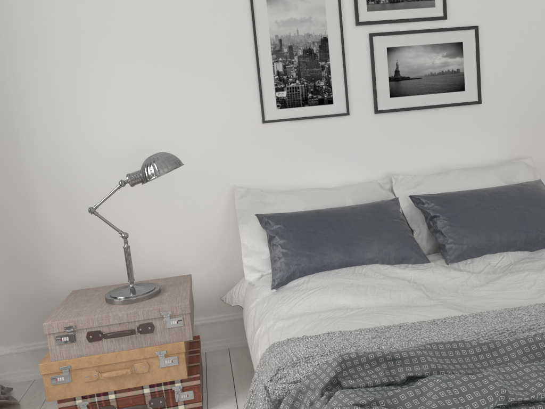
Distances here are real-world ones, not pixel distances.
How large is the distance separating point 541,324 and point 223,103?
199 cm

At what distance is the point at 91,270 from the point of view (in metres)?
2.80

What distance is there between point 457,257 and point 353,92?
1.18 metres

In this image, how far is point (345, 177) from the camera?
2976 millimetres

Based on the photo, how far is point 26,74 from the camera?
103 inches

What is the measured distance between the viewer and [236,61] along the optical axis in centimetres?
279

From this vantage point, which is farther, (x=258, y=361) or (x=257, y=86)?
(x=257, y=86)

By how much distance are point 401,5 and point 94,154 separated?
6.73 feet

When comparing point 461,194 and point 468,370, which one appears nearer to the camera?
point 468,370

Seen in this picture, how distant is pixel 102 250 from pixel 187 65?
1.20m

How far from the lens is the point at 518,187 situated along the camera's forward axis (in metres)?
2.65

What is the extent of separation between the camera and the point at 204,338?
2.94 metres

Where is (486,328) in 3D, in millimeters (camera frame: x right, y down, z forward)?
(692, 401, 1528)

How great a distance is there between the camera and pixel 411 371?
1.30 m

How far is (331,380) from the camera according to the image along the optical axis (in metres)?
1.28

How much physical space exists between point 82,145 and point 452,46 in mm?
2338

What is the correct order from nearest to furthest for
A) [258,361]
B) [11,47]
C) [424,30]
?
[258,361] < [11,47] < [424,30]

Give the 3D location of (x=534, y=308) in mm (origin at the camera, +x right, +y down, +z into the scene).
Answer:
(929, 368, 1677)

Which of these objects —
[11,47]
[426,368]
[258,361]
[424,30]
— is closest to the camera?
[426,368]

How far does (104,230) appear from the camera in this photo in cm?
279

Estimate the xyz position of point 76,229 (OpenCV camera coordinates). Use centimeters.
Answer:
(-114, 15, 276)

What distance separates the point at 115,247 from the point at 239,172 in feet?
2.84

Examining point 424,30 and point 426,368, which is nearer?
point 426,368
